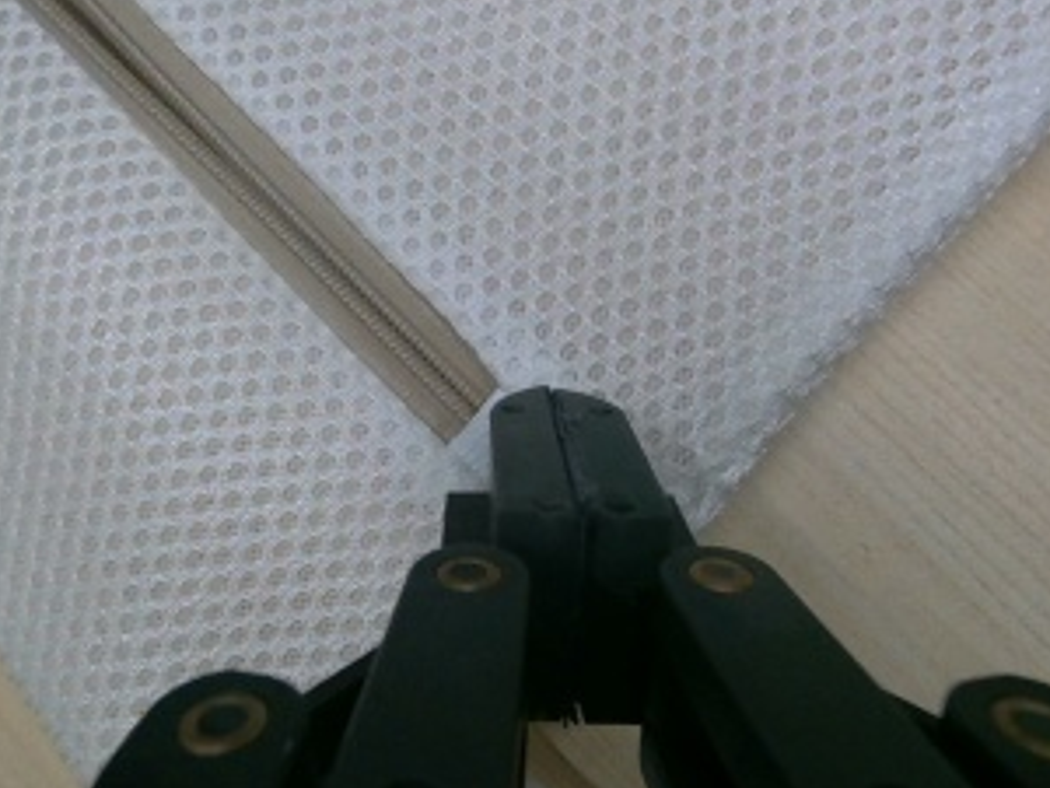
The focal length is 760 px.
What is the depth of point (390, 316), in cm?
11.7
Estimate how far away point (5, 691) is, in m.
0.119
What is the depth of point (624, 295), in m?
0.112
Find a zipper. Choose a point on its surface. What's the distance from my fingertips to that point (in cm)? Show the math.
Where the fingertips would meet: at (545, 453), depth ~ 11.2 cm
Zipper: at (267, 215), depth ~ 12.1 cm
Ahead = object depth - fingertip depth = 12.1 - 11.2 = 0.9 cm
Right of the fingertips ~ -4.4 cm
Down from the fingertips ~ -3.7 cm
Straight-line distance = sqrt(ahead**2 + right**2 + down**2) = sqrt(0.9**2 + (-4.4)**2 + (-3.7)**2) = 5.8 cm
